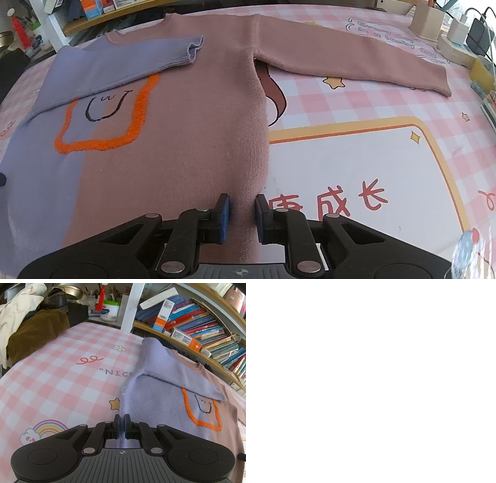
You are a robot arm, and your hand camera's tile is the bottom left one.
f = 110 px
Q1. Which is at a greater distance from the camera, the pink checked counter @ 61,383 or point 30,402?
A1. The pink checked counter @ 61,383

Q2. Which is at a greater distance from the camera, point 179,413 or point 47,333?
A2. Point 47,333

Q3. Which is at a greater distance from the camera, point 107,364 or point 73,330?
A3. Point 73,330

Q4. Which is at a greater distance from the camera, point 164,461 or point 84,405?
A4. Point 84,405

